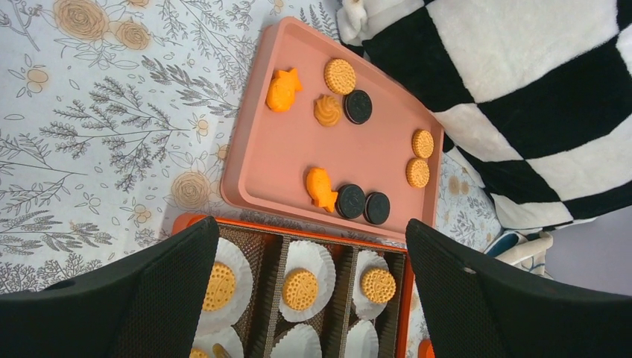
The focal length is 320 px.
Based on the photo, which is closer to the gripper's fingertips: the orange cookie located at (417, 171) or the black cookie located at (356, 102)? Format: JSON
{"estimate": "black cookie"}
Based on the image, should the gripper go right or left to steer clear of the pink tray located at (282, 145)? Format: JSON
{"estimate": "right"}
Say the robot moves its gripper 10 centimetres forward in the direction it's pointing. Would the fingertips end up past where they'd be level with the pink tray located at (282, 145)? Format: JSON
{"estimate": false}
